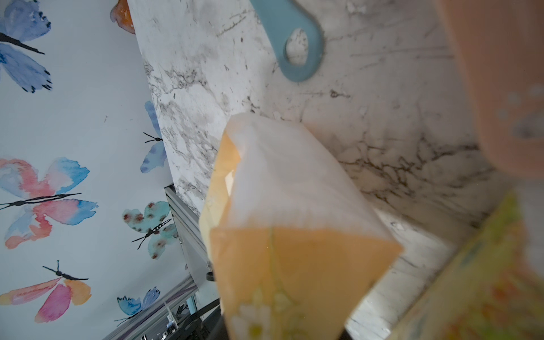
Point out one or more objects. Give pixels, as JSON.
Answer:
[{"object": "peach pack", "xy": [294, 235]}]

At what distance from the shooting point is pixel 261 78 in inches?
5.36

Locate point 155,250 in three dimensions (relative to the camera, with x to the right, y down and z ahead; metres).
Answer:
(-0.291, 0.188, 0.470)

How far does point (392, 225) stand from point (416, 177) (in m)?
0.03

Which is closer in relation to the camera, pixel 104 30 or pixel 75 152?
pixel 104 30

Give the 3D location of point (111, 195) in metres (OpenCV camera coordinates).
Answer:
(-0.319, 0.048, 0.373)

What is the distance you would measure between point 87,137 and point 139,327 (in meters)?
0.44

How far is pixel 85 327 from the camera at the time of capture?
40.4cm

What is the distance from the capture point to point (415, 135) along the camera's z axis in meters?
0.09

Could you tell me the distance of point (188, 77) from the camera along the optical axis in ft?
0.68

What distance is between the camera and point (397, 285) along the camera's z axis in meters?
0.12

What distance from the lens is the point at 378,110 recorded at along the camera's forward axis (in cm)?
9.2

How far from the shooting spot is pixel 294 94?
122 millimetres

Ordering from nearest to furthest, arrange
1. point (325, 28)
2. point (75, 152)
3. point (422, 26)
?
point (422, 26), point (325, 28), point (75, 152)

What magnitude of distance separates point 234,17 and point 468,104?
0.468ft

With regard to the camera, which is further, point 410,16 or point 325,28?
point 325,28

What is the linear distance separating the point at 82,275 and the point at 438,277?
560mm

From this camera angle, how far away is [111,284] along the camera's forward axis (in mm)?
419
